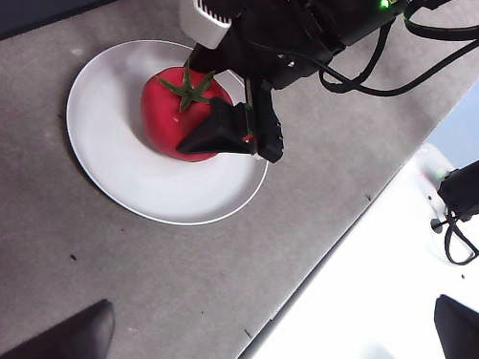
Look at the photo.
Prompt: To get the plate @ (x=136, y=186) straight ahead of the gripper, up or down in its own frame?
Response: down

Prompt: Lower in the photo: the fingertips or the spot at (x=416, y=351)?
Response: the spot at (x=416, y=351)

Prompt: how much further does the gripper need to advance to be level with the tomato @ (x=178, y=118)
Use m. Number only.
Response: 0.262

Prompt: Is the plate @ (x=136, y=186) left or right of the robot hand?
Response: left

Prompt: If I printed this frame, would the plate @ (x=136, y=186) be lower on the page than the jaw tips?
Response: no

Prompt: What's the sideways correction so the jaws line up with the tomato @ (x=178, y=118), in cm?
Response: 8.3 to the left

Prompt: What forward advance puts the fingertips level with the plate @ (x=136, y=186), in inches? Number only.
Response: 10.1

